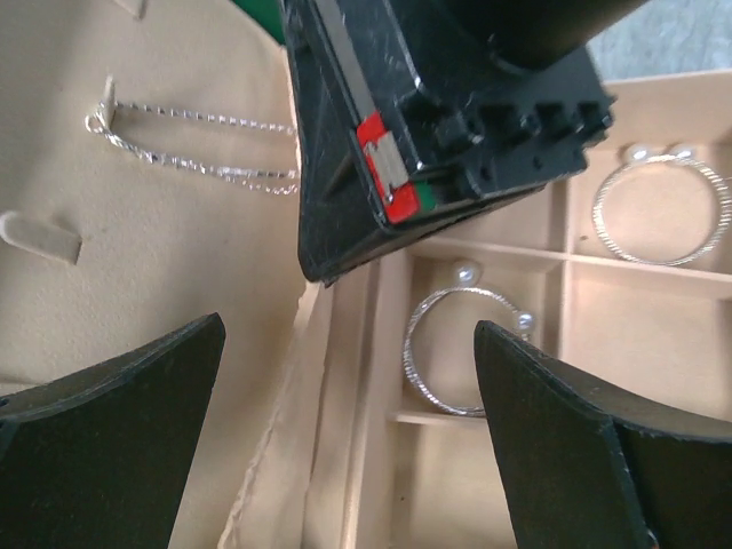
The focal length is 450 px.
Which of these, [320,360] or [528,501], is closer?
[528,501]

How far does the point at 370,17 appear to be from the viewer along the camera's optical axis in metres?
0.07

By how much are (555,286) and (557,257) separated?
0.02m

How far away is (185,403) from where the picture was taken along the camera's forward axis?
121mm

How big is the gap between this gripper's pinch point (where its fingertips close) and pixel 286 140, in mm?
84

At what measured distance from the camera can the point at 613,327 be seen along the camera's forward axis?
224mm

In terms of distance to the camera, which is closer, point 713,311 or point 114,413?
point 114,413

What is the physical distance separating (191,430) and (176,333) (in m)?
0.03

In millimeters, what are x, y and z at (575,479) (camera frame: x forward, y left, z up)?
(79, -38, -36)

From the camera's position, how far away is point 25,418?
0.07m

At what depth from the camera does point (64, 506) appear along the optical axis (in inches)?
2.90

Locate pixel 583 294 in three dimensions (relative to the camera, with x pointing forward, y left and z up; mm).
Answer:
(234, -115, -9)

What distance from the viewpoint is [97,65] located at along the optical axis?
13.3 centimetres

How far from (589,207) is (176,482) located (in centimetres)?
23.2

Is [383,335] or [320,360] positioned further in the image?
[383,335]

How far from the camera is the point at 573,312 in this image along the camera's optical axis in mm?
233

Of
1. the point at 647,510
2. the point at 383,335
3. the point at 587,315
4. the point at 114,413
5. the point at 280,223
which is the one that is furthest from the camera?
the point at 587,315

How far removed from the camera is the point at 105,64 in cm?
13.4

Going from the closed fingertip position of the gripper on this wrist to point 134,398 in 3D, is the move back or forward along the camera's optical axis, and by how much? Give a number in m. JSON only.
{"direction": "back", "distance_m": 0.054}

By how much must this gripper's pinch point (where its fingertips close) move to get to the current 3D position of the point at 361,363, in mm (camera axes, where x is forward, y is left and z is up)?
(49, -5, -20)

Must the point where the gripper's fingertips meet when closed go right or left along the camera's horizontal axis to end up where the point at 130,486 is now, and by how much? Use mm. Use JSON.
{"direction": "left", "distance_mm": 44}

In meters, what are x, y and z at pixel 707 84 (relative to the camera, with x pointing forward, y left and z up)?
(0.197, -0.153, 0.086)

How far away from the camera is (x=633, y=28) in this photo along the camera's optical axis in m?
0.26

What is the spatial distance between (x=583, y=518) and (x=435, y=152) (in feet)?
0.22

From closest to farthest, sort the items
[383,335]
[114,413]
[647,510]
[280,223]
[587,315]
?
1. [647,510]
2. [114,413]
3. [280,223]
4. [383,335]
5. [587,315]

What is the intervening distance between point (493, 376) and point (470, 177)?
0.224 feet

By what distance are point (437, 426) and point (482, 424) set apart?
0.03 meters
